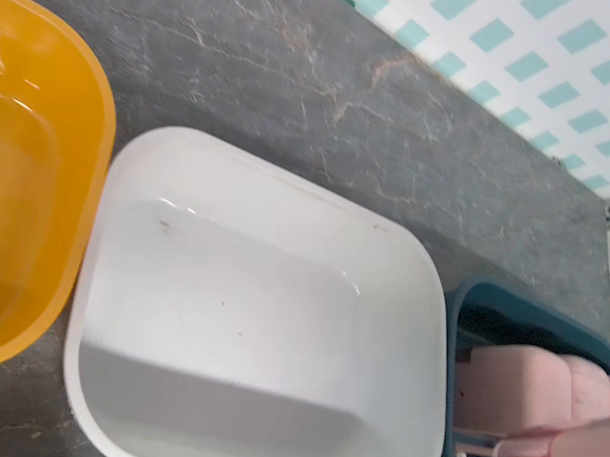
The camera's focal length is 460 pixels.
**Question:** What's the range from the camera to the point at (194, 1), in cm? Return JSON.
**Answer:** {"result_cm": 35}

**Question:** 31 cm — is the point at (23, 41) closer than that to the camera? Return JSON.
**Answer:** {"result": true}

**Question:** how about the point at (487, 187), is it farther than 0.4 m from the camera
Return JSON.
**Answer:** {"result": true}

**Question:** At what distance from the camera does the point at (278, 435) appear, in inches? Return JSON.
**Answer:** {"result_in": 12}

